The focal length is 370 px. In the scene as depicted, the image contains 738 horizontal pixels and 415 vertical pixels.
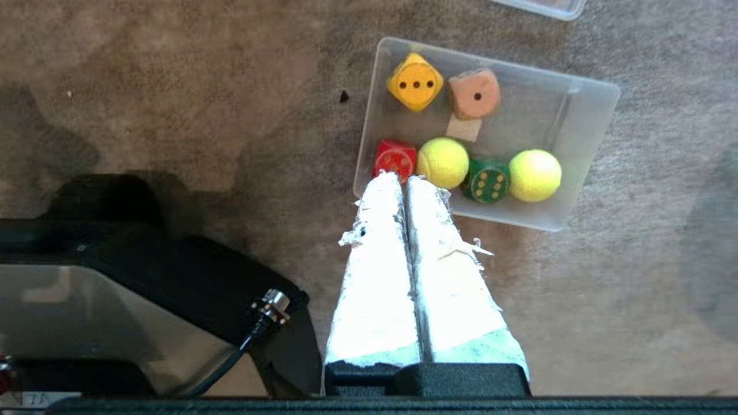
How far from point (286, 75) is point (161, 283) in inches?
11.36

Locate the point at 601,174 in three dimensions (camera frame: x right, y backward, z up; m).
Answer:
(0.323, -0.514, 0.054)

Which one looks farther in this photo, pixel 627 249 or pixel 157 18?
pixel 627 249

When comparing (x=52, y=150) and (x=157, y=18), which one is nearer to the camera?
(x=157, y=18)

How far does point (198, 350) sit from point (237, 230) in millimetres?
248

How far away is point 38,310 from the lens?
298 millimetres

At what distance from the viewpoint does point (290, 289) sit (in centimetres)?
52.1

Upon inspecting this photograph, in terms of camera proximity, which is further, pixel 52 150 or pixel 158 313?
pixel 52 150

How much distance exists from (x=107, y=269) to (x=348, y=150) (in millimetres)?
306

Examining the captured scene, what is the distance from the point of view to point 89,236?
328mm

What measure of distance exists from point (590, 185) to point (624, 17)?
8.36 inches

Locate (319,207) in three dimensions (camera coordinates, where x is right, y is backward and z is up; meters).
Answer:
(-0.071, -0.535, 0.008)

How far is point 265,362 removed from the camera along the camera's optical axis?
0.363 m

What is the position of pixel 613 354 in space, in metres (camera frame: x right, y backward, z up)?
(0.419, -0.636, -0.242)

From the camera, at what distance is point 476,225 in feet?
1.762

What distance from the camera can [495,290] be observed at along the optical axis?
583 mm

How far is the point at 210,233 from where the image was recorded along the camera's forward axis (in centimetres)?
55.6

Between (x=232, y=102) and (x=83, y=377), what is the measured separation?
0.336 metres

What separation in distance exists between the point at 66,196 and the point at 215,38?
251 mm

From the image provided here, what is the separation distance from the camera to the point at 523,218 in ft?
1.527

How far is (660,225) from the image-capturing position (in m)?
0.545

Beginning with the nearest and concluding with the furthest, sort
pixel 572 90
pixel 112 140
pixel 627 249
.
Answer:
1. pixel 572 90
2. pixel 112 140
3. pixel 627 249

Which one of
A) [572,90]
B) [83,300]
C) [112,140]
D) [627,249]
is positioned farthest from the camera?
[627,249]
